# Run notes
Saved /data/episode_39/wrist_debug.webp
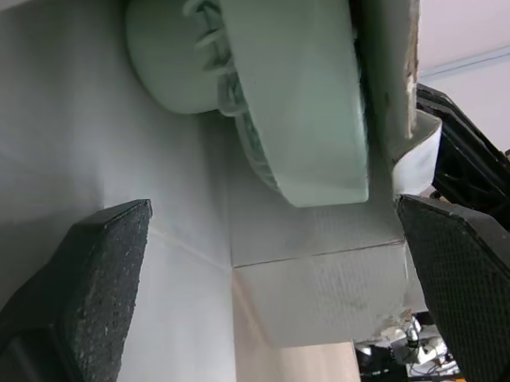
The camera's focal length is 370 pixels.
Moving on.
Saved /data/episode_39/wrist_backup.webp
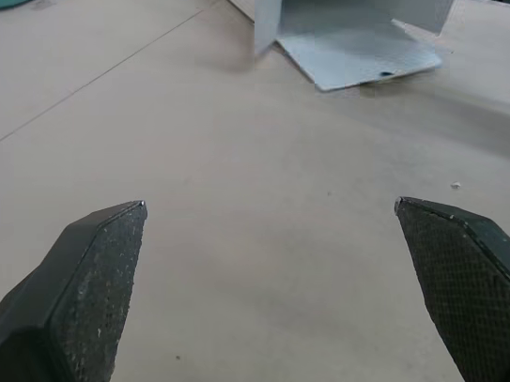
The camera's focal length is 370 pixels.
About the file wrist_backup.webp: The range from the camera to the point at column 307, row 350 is 155 millimeters.
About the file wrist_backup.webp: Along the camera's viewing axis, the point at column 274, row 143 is 253 millimeters out.
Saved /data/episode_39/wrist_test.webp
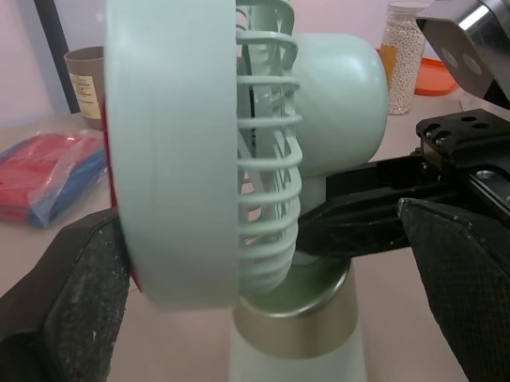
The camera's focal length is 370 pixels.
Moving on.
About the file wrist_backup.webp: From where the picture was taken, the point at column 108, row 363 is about 72 millimeters away.
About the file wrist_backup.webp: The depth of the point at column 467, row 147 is 274 millimeters.
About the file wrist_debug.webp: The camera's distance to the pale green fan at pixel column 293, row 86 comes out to 76 millimeters.
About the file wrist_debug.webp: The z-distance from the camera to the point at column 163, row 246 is 126 millimeters.
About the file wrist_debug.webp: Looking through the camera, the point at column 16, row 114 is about 83 millimeters away.
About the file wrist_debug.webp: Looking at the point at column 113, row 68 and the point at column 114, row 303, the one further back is the point at column 113, row 68.
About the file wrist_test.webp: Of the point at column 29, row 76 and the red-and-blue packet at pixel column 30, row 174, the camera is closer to the red-and-blue packet at pixel column 30, row 174.
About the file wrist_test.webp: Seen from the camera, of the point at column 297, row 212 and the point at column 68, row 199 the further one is the point at column 68, row 199.
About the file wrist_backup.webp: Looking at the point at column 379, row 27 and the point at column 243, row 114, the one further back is the point at column 379, row 27.
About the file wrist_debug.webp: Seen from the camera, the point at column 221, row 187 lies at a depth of 190 millimeters.
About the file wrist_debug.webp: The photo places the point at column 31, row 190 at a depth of 85 millimeters.
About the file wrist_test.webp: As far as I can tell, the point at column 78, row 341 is 62 millimeters from the camera.
